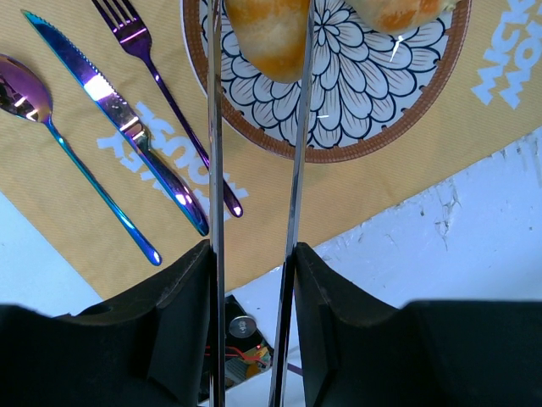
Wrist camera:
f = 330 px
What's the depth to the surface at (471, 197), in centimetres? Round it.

About 34 cm

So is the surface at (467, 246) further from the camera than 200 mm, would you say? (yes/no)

Yes

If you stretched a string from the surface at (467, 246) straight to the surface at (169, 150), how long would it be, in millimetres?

About 326 mm

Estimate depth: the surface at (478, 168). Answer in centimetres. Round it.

About 33 cm

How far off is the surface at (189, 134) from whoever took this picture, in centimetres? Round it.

About 28 cm

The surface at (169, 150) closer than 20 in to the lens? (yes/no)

Yes

